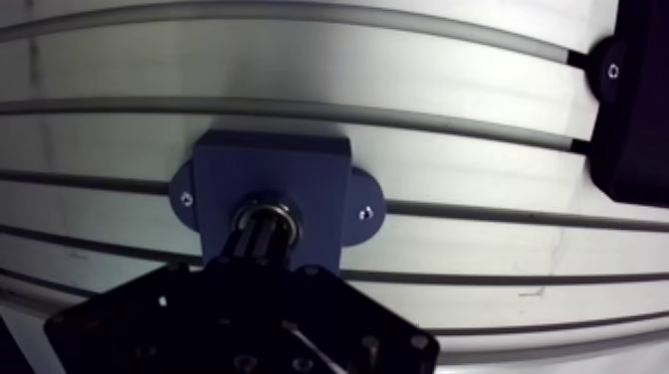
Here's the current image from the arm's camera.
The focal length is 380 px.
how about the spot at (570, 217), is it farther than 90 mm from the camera Yes
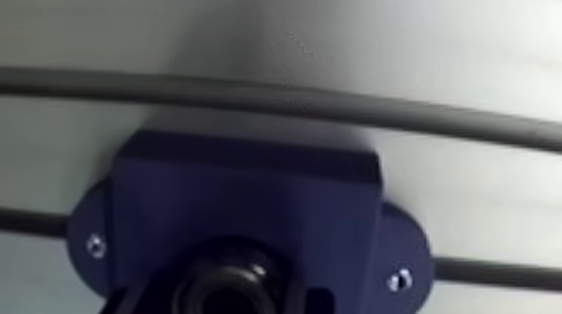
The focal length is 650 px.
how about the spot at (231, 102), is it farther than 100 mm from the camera Yes
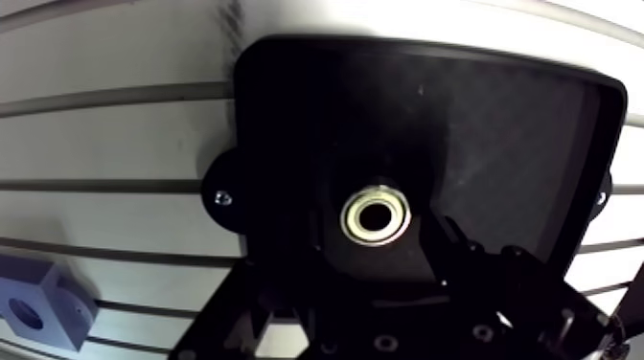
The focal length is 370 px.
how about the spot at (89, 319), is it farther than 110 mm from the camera Yes
